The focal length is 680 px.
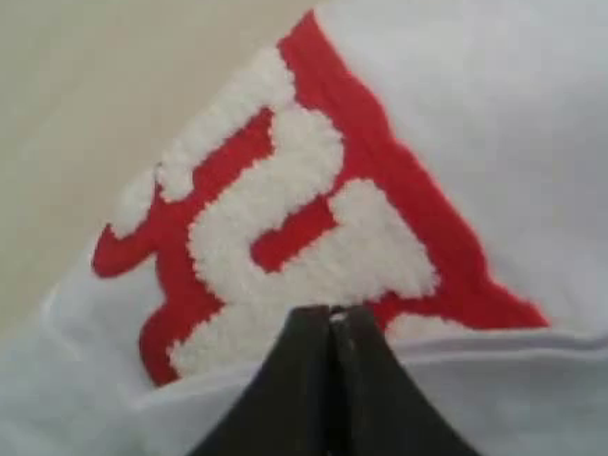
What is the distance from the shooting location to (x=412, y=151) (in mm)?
177

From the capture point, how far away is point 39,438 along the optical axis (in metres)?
0.22

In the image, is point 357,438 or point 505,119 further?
point 505,119

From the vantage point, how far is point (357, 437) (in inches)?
3.11

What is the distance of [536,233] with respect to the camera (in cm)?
16.1

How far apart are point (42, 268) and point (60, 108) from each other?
0.182ft

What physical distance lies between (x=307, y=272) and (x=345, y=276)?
0.037ft

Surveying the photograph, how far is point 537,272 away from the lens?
160 mm

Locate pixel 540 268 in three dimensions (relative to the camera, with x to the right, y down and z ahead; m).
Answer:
(0.055, 0.009, 0.159)

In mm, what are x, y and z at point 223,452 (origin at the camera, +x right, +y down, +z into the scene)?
(-8, 24, 76)

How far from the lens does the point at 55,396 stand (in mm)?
222

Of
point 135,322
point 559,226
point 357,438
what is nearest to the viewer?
point 357,438

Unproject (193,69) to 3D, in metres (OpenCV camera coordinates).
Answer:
(-0.036, -0.051, 0.218)

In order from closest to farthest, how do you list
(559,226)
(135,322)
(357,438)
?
(357,438) → (559,226) → (135,322)

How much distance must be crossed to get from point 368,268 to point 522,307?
0.04 metres

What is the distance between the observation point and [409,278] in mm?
173

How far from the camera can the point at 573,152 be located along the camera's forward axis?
159 mm

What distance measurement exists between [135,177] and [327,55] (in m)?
0.07

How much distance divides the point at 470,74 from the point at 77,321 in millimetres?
141

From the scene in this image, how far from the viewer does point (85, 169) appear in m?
0.23

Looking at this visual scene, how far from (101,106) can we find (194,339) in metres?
0.09

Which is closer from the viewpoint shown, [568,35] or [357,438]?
[357,438]
